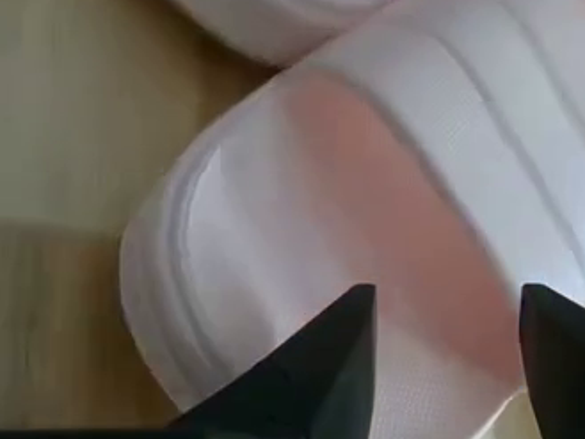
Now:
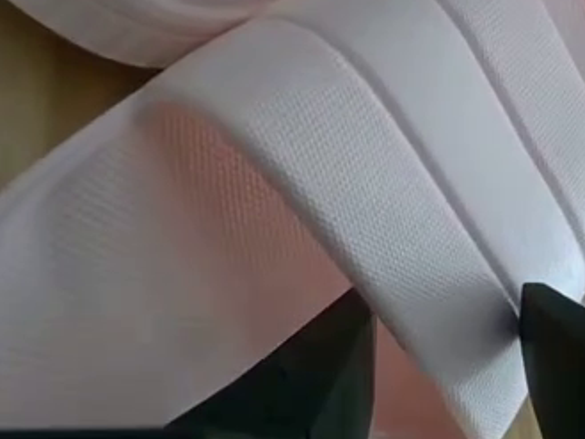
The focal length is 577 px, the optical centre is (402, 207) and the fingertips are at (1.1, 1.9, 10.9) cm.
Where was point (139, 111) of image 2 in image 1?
[286, 84]
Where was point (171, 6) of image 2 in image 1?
[303, 13]
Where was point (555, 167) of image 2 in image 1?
out of view
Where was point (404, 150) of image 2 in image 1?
[490, 121]
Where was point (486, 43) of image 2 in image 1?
[546, 44]
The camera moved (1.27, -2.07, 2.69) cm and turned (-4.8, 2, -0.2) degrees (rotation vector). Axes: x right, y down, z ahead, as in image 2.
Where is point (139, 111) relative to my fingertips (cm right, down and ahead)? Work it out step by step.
Same point in image 1: (286, 84)
Lens distortion: small
With the camera's turn undone = (286, 84) rotated by (4.8, -2, 0.2) degrees = (263, 31)
Disparity in x = 263 - 139 = 124 px
Pixels from centre = 263 - 402 = -139 px
Depth = (focal length * move right - pixels from centre * move ahead) / disparity = (577 * 1.27 - (-139) * 2.69) / 124 = (732.79 - (-373.91)) / 124 = 1106.7 / 124 = 8.9 cm
Right of the camera = (x - centre x) * depth / focal length = (139 - 402) * 8.9 / 577 = -4.1 cm
Down from the camera = (y - centre y) * depth / focal length = (111 - 207) * 8.9 / 577 = -1.5 cm
From the fingertips = (right, down, depth) - fingertips = (-4.1, -1.5, 8.9) - (1.1, 1.9, 10.9) = (-5.2, -3.4, -2.0) cm
Between the fingers? no
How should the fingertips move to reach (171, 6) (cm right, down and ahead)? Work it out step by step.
Same point in image 1: (303, 13)
Lens distortion: small
With the camera's turn undone = (303, 13) rotated by (4.8, -2, 0.2) degrees = (279, -44)
Disparity in x = 279 - 171 = 108 px
Pixels from centre = 279 - 402 = -123 px
Depth = (focal length * move right - pixels from centre * move ahead) / disparity = (577 * 1.27 - (-123) * 2.69) / 108 = (732.79 - (-330.87)) / 108 = 1063.66 / 108 = 9.8 cm
Right of the camera = (x - centre x) * depth / focal length = (171 - 402) * 9.8 / 577 = -3.9 cm
Down from the camera = (y - centre y) * depth / focal length = (6 - 207) * 9.8 / 577 = -3.4 cm
From the fingertips = (right, down, depth) - fingertips = (-3.9, -3.4, 9.8) - (1.1, 1.9, 10.9) = (-5.0, -5.3, -1.1) cm
Between the fingers? no
